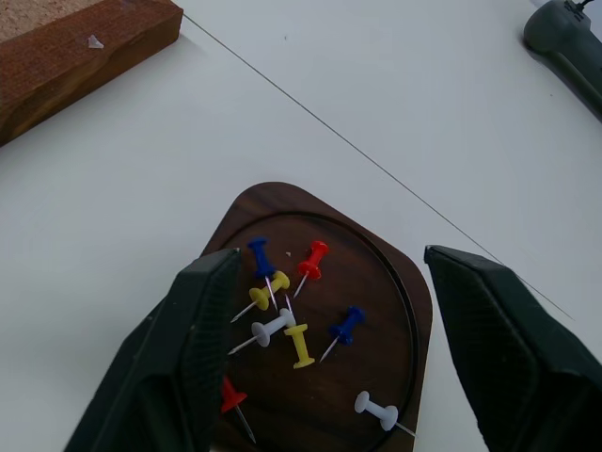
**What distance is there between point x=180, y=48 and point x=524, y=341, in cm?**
19.3 centimeters

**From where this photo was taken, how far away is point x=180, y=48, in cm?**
18.7 centimeters

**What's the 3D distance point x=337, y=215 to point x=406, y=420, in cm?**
9.8 centimeters

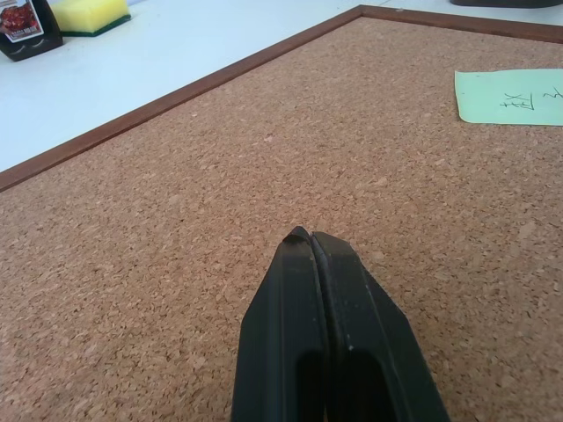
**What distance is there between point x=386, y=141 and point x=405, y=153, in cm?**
1.2 centimeters

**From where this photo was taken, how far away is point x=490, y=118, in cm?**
15.0 centimeters

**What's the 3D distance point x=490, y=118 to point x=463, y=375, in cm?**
11.7 centimeters

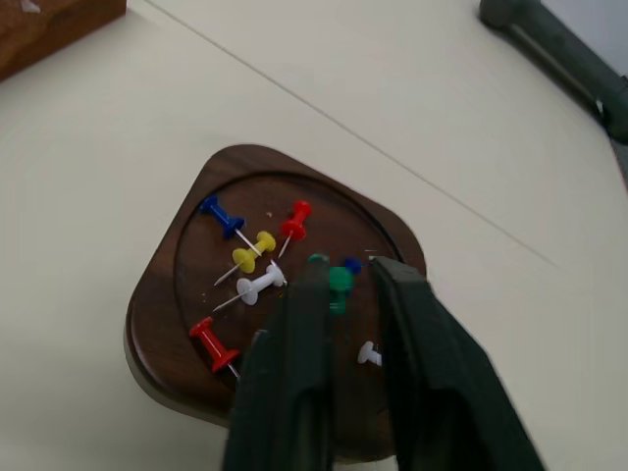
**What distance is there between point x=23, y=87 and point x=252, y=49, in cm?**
12.3 centimeters

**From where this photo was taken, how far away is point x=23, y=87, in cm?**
14.5 centimeters

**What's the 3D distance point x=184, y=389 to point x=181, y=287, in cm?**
3.2 centimeters

